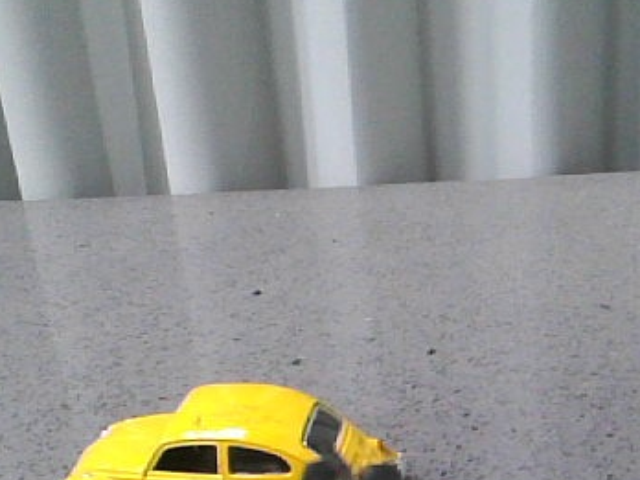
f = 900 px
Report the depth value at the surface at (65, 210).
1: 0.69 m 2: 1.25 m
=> 1
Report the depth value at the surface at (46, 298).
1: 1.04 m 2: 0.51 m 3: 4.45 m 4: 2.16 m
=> 2
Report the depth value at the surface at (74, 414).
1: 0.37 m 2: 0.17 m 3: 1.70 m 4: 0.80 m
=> 1
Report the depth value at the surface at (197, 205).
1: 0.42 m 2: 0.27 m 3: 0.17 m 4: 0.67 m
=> 4
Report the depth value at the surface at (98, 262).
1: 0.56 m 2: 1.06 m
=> 1
